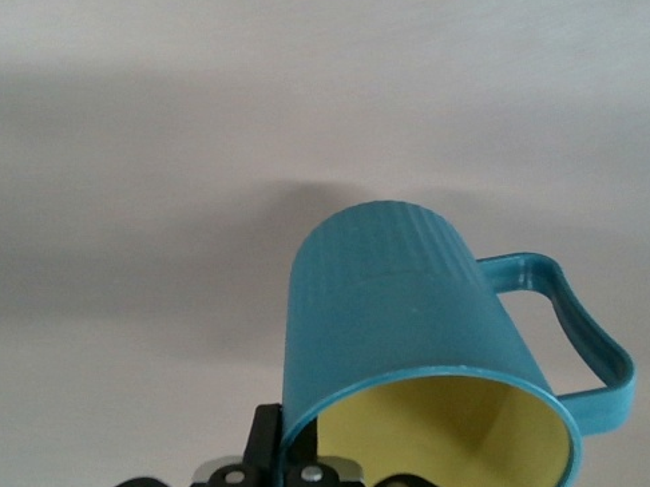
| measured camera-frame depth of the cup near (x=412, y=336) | 5.0 inches |
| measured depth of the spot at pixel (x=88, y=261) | 10.7 inches |
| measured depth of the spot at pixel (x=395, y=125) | 10.1 inches |
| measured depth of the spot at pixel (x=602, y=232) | 11.0 inches |
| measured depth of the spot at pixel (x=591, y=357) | 6.6 inches |
